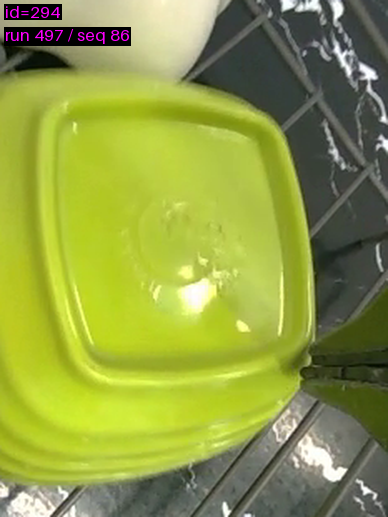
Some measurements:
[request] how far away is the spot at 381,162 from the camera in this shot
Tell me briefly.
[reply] Close to 0.269m.
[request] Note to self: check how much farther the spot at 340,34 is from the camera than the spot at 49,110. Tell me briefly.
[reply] by 0.139m
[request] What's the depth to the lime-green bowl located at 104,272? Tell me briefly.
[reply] Somewhere near 0.133m.
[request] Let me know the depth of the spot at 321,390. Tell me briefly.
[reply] 0.127m from the camera.
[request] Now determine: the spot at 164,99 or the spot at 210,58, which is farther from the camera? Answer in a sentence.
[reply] The spot at 210,58, it's more distant.
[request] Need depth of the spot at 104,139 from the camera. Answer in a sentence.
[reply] It's about 0.142m away.
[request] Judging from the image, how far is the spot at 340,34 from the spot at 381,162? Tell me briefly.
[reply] Close to 0.053m.
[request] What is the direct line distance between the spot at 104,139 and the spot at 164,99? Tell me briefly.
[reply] Looks like 0.018m.
